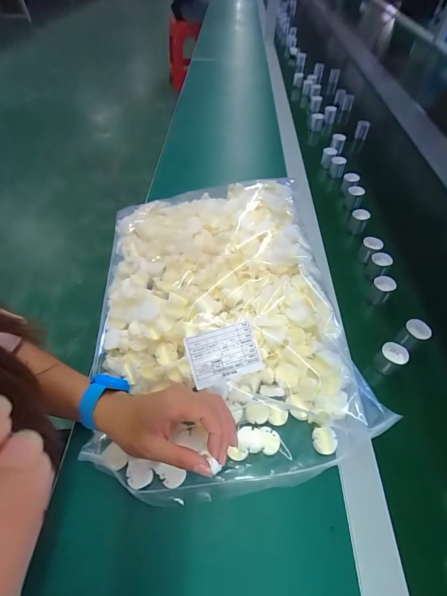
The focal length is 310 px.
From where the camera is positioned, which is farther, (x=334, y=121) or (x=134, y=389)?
(x=334, y=121)

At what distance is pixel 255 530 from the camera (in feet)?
1.222

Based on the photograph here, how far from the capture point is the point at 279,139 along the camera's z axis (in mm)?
1167

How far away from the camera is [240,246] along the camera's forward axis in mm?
418

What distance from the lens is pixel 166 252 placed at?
47.8 cm

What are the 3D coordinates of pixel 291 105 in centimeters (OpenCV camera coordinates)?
(25.9, -73.8, 120.5)

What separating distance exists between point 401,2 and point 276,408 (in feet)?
7.986

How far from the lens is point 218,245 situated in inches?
17.26

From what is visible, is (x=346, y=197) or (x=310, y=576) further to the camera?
(x=346, y=197)

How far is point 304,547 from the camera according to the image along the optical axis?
35.5 centimetres

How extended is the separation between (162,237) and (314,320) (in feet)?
0.844

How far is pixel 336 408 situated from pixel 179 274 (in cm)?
26.7

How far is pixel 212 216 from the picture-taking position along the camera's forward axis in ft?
1.545

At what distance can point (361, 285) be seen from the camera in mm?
533

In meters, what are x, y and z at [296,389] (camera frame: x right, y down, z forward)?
(0.085, 0.106, 0.367)

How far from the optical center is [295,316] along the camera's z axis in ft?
1.296

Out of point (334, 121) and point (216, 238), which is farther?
point (334, 121)

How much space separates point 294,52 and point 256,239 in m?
1.484

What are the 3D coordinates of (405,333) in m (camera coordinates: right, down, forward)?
(0.244, 0.047, 0.421)

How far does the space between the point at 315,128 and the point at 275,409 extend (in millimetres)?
811

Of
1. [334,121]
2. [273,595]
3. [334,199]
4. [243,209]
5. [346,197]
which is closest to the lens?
[273,595]

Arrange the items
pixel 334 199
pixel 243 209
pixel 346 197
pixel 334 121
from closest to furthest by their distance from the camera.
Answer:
1. pixel 243 209
2. pixel 346 197
3. pixel 334 199
4. pixel 334 121

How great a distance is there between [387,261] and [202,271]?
292mm
